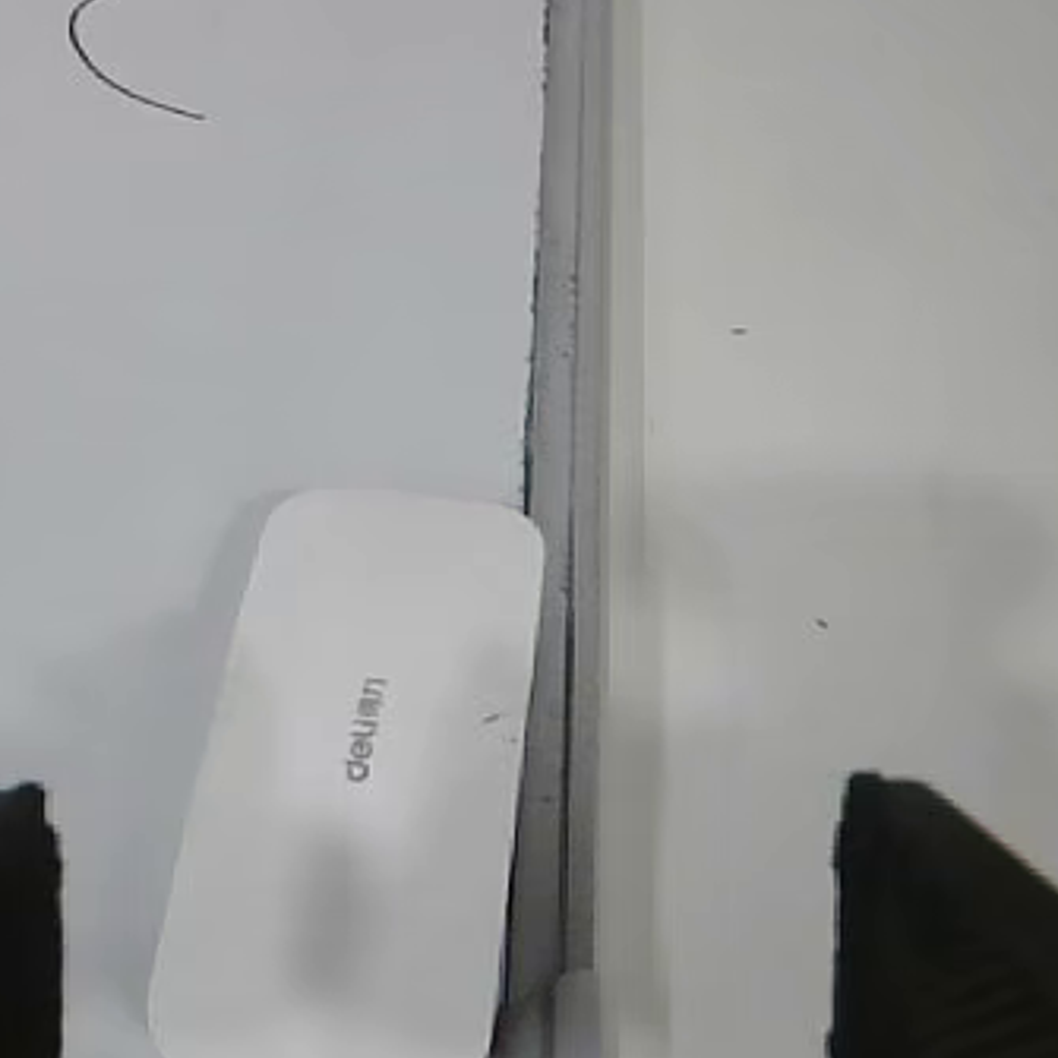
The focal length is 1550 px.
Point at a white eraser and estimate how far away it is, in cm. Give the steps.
Location: (358, 797)
Edges: (195, 781), (511, 824)
Span in pixels = sqrt((511 - 195)^2 + (824 - 781)^2) = 319 px
Physical span ≈ 6.4 cm
Depth = focal length * physical span / span in pixels = 1550 * 6.4 / 319 = 31.1 cm
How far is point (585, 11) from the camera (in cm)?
46.2
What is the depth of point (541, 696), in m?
0.340
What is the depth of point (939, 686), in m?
0.348
